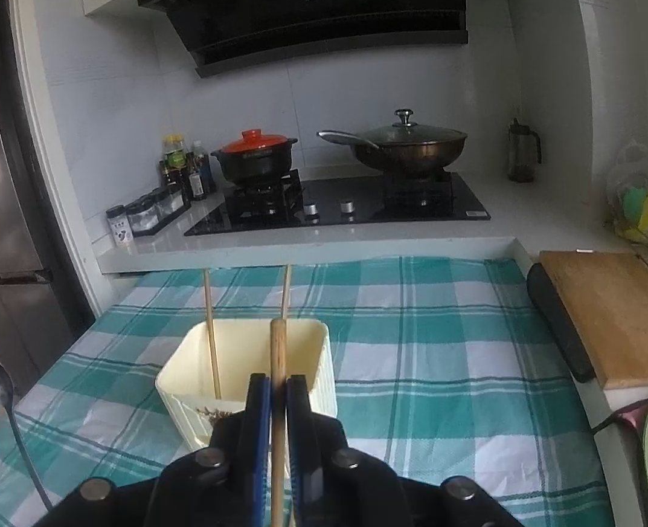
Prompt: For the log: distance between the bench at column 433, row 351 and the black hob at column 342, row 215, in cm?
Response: roughly 46 cm

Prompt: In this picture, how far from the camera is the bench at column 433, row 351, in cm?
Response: roughly 50 cm

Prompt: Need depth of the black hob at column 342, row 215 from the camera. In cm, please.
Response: roughly 88 cm

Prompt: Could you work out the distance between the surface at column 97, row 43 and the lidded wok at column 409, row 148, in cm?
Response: roughly 96 cm

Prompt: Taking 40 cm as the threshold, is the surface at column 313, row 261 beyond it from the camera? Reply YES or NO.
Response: YES

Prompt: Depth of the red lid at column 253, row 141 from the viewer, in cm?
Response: roughly 97 cm

